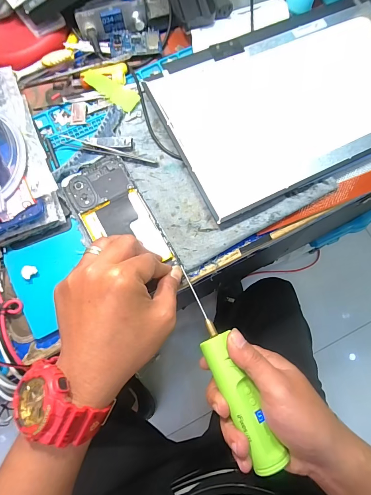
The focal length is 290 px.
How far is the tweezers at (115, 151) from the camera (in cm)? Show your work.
Opposite edges: (67, 139), (155, 160)
Physical size parallel to the image plane: about 10.8 cm
Size in the image = sqrt((155 - 67)^2 + (160 - 139)^2) = 90 px
Distance from the camera = focal length * physical size / size in the image = 290 * 10.8 / 90 = 34.8 cm
